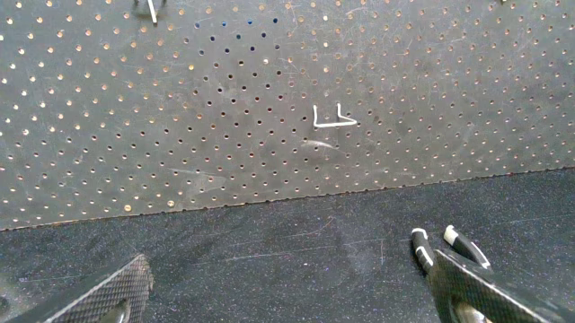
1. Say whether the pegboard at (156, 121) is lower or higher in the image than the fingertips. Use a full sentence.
In the image, the pegboard at (156, 121) appears higher than the fingertips.
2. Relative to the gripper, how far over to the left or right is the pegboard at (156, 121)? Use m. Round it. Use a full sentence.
Centering the tool tip on the pegboard at (156, 121) calls for a sideways translation of 0.15 m to the left.
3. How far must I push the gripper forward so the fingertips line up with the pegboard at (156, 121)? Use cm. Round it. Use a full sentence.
The approach-axis offset between the TCP and the pegboard at (156, 121) is 23 cm.
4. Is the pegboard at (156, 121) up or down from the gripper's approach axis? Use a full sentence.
To aim directly at the pegboard at (156, 121), the end effector must shift, in its own frame, down.
